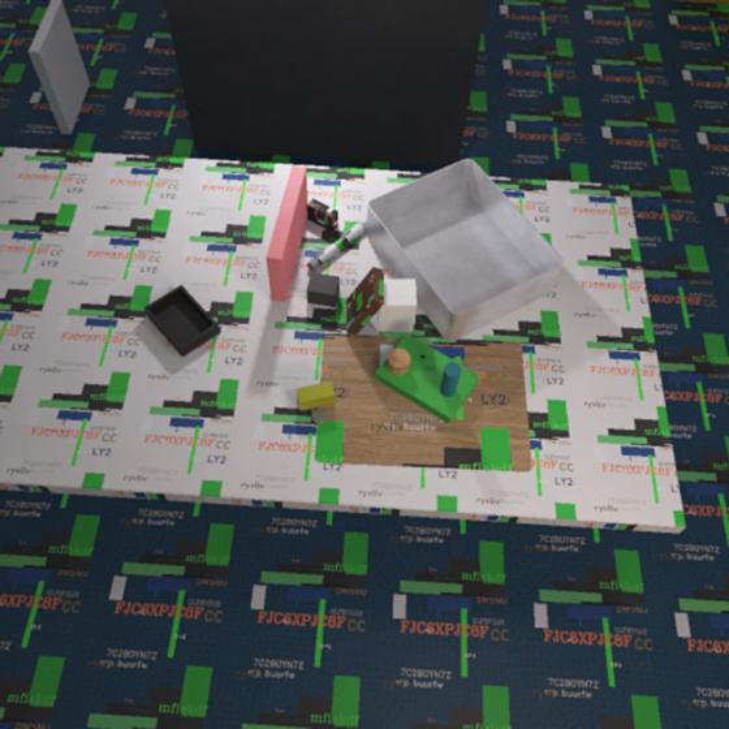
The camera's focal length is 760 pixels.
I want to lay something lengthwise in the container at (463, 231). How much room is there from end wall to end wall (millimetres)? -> 268
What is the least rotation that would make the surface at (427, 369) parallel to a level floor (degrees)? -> 0
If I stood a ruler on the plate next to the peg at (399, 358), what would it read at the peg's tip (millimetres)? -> 23
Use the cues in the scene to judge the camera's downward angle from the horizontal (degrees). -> 59
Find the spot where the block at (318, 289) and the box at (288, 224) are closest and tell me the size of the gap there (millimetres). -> 35
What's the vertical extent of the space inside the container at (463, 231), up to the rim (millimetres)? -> 74
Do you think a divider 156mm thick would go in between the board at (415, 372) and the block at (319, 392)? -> No.
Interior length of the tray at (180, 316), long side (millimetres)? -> 94
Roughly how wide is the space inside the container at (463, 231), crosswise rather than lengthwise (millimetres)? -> 215
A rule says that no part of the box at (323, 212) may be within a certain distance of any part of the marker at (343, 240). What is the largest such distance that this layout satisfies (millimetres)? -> 24
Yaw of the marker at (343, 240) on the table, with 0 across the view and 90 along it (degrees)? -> 47
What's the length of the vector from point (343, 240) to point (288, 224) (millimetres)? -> 138
